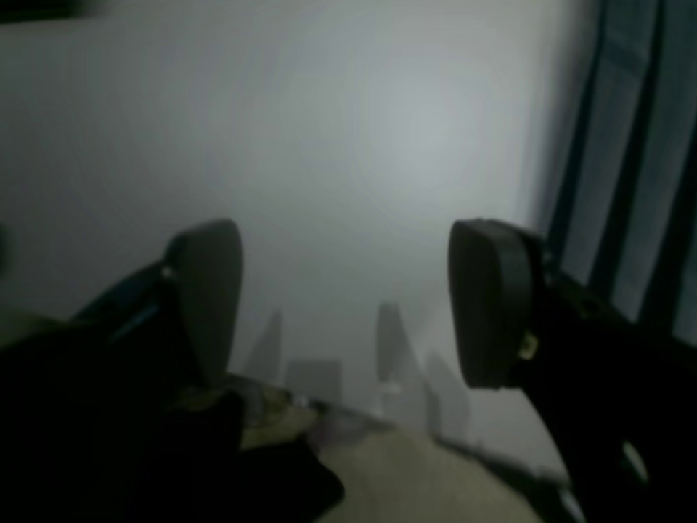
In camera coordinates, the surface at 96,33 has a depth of 368 millimeters.
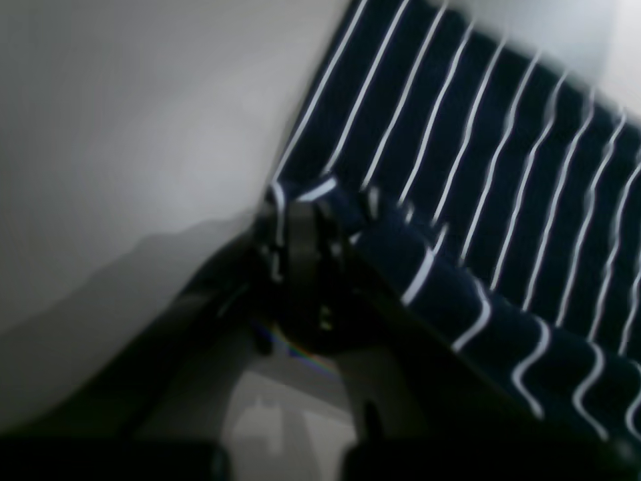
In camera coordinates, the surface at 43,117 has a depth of 196 millimeters.
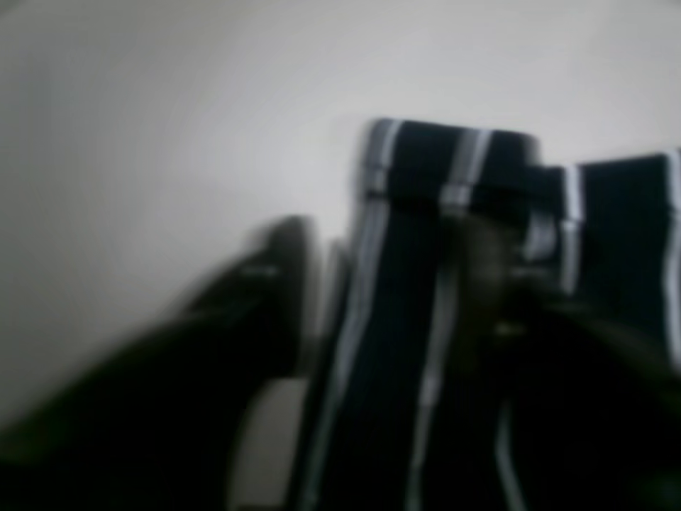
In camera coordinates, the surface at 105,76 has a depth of 168 millimeters.
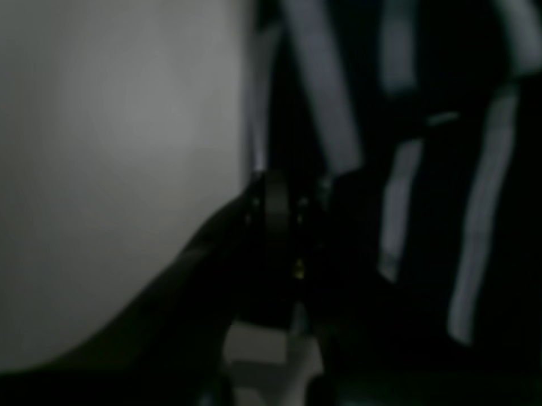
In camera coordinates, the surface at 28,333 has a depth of 194 millimeters.
